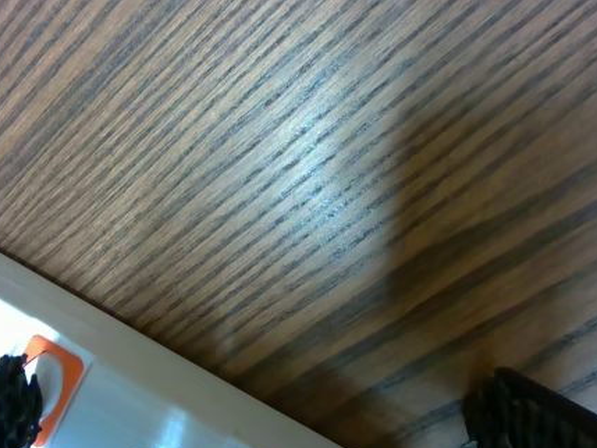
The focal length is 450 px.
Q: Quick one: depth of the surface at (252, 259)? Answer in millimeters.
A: 111 mm or so.
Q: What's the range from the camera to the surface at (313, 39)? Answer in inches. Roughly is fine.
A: Close to 4 in.
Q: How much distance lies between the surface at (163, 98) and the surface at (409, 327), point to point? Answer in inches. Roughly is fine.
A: About 3 in apart.
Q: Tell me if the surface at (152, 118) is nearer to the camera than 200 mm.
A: yes
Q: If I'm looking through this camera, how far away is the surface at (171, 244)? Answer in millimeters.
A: I'd estimate 115 mm.
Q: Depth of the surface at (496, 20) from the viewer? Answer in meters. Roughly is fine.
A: 0.09 m, roughly.
